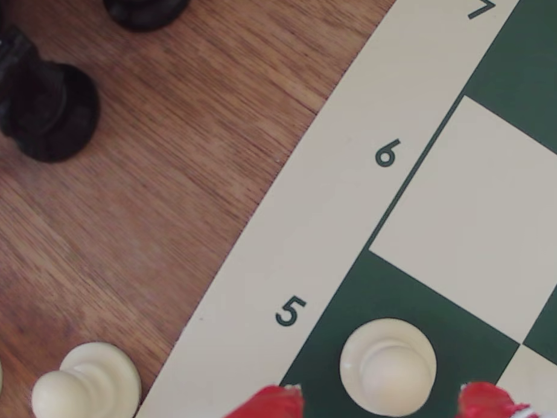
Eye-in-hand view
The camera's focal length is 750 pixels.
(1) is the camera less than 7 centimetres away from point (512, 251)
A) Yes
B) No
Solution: B
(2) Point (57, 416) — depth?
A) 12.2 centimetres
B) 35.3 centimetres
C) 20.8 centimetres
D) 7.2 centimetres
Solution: A
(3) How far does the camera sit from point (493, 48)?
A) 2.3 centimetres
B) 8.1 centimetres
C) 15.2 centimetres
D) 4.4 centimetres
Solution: C
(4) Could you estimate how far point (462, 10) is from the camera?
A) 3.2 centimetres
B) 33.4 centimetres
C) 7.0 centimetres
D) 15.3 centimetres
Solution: D
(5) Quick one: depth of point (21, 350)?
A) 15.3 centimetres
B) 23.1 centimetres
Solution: A
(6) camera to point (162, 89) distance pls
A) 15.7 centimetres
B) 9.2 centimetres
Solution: A
